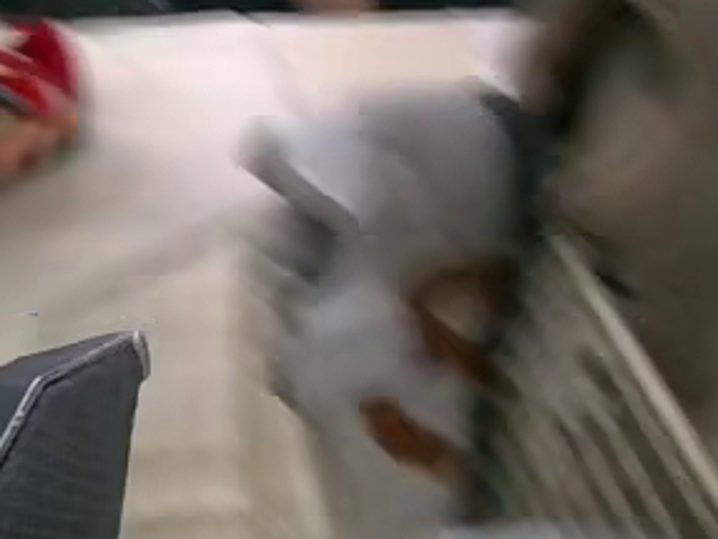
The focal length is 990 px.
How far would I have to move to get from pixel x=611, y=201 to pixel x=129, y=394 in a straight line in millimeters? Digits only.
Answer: 142
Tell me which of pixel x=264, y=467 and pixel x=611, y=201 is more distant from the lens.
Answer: pixel x=264, y=467
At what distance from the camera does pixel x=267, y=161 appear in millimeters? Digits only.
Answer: 227
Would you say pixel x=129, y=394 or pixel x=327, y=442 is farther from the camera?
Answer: pixel x=327, y=442
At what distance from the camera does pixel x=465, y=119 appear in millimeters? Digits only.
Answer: 234
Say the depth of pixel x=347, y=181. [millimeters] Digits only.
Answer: 219
